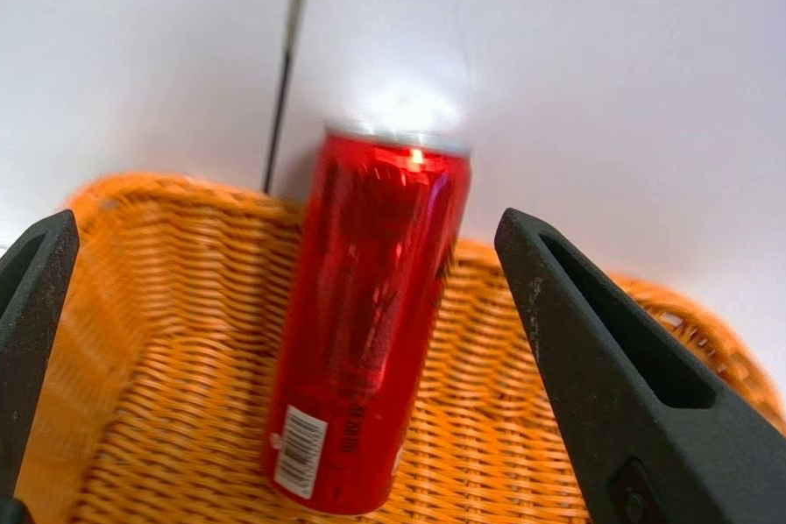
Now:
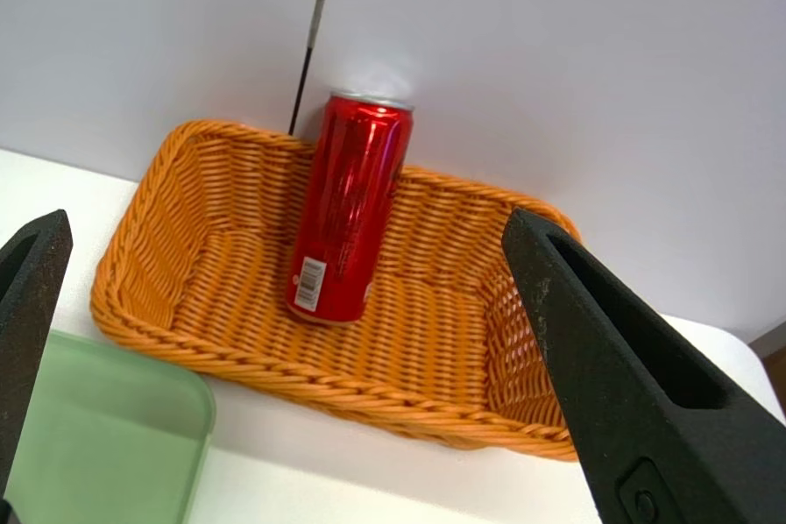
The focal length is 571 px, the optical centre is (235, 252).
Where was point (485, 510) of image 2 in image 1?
out of view
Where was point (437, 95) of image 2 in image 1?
[502, 128]
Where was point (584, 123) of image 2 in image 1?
[759, 169]
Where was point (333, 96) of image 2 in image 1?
[329, 133]
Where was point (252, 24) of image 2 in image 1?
[193, 16]
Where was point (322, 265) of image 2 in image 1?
[320, 423]
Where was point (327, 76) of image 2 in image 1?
[317, 97]
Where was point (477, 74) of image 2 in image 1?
[576, 90]
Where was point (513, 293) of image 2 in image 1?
hidden
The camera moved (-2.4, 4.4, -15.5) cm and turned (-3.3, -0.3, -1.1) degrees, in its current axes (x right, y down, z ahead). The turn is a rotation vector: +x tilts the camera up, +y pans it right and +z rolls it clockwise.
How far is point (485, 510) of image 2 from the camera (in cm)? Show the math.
Match in image 1: out of view, so can't triangulate
Estimated depth ≈ 35.1 cm
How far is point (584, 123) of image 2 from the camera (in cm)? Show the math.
Match in image 1: (759, 169)
Lens distortion: small
With the camera's turn undone = (759, 169) rotated by (3.3, 0.3, 1.1) degrees = (771, 145)
Disparity in x = 771 - 584 = 187 px
Pixels from centre = 771 - 235 = 536 px
Depth = (focal length · move right - pixels from centre · move ahead) / disparity = (571 · (-2.4) - 536 · (-15.5)) / 187 = (-1370.4 - (-8308)) / 187 = 6937.6 / 187 = 37.1 cm
